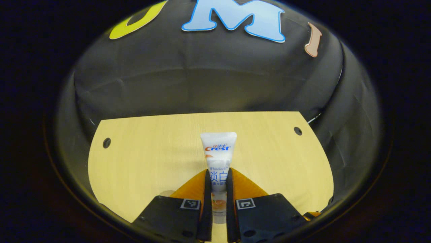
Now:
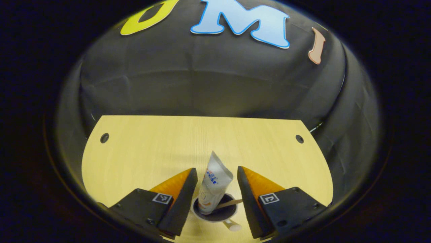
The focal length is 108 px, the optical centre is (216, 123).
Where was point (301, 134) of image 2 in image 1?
[299, 125]
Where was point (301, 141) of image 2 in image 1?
[300, 133]
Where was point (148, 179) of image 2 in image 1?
[154, 179]
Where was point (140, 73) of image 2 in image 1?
[135, 75]
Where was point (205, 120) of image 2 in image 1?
[203, 117]
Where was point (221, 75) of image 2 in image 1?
[216, 71]
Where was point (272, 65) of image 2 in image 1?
[267, 59]
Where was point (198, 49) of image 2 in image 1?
[191, 46]
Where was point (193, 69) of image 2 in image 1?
[188, 66]
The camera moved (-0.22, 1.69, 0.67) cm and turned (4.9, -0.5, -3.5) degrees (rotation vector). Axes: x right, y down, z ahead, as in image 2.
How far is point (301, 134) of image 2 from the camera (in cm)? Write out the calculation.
Same point in image 1: (299, 125)
Lens distortion: too large to triangulate
Depth: about 37.7 cm
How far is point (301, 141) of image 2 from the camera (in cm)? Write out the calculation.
Same point in image 1: (300, 133)
Lens distortion: too large to triangulate
Depth: about 34.1 cm
